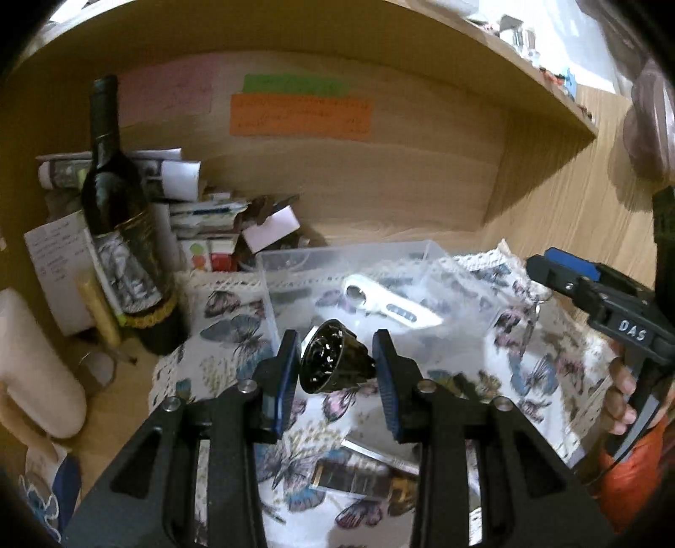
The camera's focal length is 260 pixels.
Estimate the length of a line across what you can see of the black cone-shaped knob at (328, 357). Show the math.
Actual size ≈ 3.2 cm
Endpoints: (313, 327), (345, 388)
Apparent size = sqrt((345 - 313)^2 + (388 - 327)^2) = 69 px
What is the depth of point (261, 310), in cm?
31.3
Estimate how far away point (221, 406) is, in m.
0.065
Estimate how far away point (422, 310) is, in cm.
30.1
